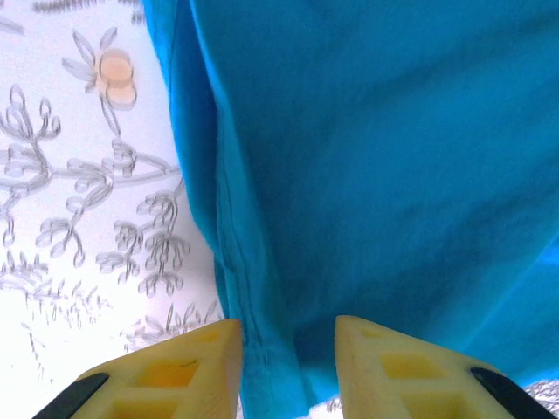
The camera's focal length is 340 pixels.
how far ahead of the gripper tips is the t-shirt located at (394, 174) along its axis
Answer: 44 mm
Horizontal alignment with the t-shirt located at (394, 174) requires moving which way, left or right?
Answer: right
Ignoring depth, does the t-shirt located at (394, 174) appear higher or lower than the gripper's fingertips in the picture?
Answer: higher
